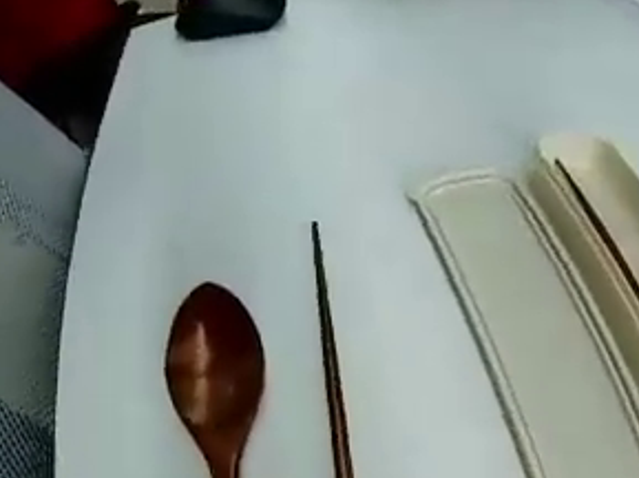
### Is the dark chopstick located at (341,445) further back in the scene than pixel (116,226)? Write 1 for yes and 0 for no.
0

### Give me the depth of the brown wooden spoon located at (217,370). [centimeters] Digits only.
16.8

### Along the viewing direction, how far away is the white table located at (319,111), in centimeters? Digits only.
28.7

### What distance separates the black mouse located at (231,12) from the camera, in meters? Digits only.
0.366

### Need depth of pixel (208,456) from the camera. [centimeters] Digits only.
15.2

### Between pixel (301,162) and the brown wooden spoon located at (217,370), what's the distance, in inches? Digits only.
5.1

